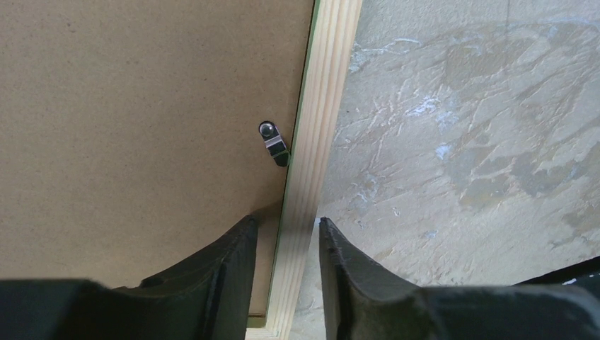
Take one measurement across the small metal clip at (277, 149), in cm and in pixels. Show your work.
True size ≈ 2.2 cm
Endpoints: (264, 121), (285, 166)
Size in the image = √((285 - 264)² + (166 - 121)²) = 50 px
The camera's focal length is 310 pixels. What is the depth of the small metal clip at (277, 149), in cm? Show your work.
Depth = focal length · true size / size in the image = 310 · 2.2 / 50 = 13.6 cm
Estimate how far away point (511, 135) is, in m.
0.156
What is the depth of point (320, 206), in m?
0.164
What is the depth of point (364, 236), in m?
0.176
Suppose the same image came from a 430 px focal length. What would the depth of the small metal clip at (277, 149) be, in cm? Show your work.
Depth = focal length · true size / size in the image = 430 · 2.2 / 50 = 18.9 cm
